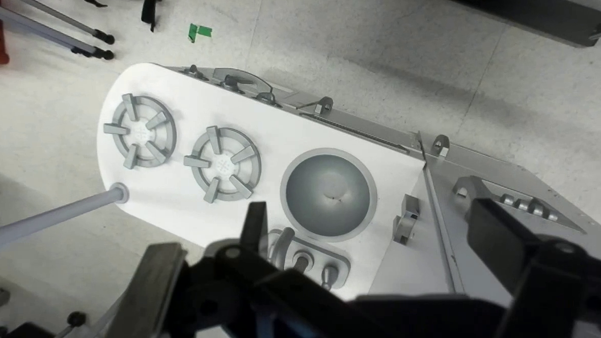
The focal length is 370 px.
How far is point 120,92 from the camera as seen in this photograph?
69.9cm

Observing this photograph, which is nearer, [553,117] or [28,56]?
[553,117]

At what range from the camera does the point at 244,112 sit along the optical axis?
0.648 meters

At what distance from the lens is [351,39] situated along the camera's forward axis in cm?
100.4

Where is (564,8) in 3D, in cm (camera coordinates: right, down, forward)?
(59.9, -36.4, 85.1)

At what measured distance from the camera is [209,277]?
0.366 ft

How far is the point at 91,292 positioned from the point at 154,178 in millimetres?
1089

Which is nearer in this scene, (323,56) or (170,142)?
(170,142)

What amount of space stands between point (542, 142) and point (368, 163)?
0.590m

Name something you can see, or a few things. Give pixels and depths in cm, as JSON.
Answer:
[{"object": "worktop", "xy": [278, 138], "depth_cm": 64.3}]

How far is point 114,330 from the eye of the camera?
0.273 feet

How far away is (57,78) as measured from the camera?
1.309 m

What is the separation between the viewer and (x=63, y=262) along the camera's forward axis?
1525 mm

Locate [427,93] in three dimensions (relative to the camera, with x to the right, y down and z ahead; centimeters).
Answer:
(33.4, -19.8, 98.4)

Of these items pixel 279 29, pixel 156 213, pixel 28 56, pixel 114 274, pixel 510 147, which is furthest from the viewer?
pixel 114 274

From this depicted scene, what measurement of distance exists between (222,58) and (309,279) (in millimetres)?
1104

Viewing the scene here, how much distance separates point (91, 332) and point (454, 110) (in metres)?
1.537

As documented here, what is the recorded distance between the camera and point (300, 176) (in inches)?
25.71
